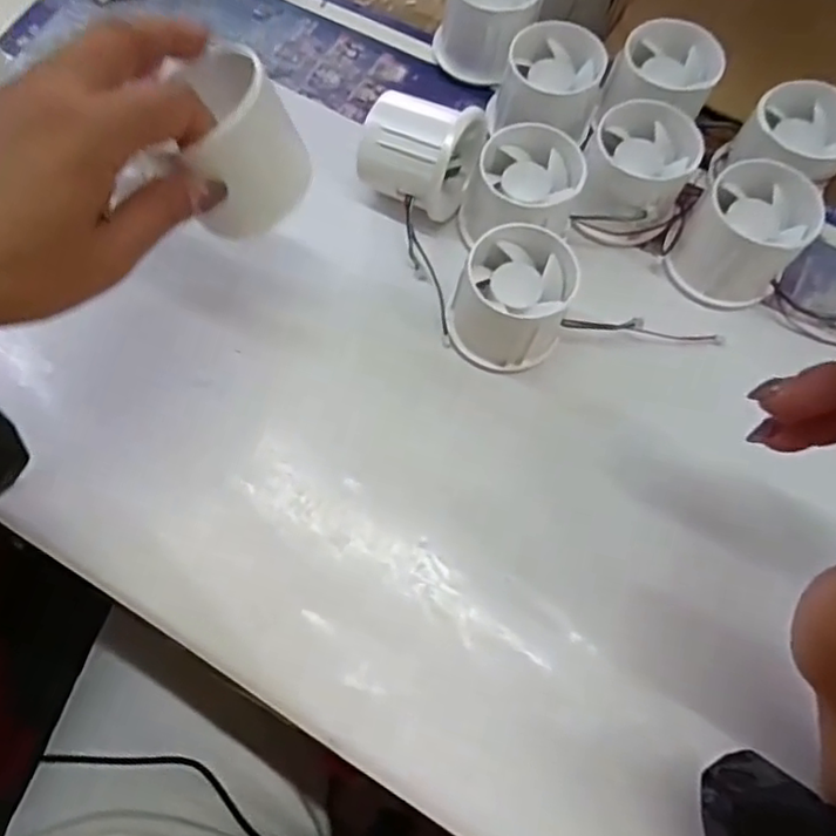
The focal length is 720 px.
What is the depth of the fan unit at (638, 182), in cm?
37.5
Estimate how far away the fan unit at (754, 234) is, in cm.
35.7
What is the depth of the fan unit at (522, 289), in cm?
34.9
